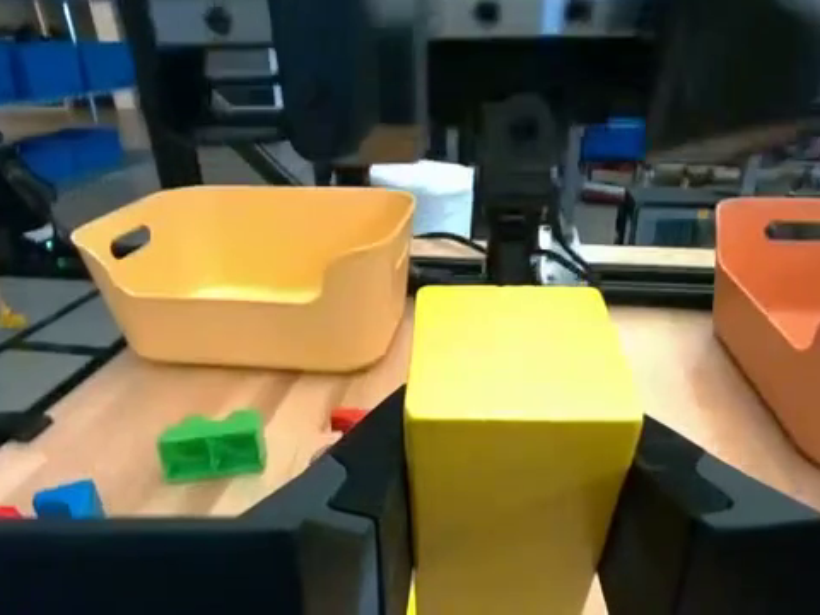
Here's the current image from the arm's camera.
Question: For the green block @ <210, 450>, the stationary target, which direction must the yellow block @ <521, 407> be moved horizontally in the image?
Answer: left

Question: Does the green block @ <210, 450> measure less than 9 cm in width? Answer yes or no.
Answer: Yes.

Question: Is the yellow block @ <521, 407> farther from the camera or closer to it than the green block @ <210, 450>?
Answer: closer

